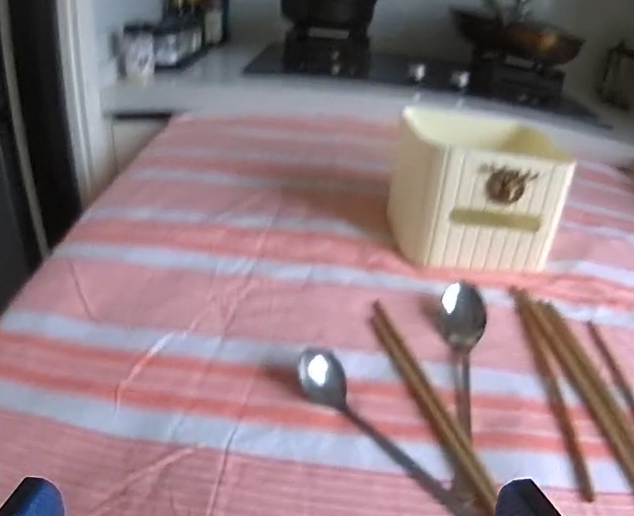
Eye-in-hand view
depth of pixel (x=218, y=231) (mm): 506
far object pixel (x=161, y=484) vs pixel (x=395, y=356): pixel (x=395, y=356)
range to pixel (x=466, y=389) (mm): 348
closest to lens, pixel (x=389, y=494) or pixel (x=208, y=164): pixel (x=389, y=494)
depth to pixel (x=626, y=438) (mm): 313
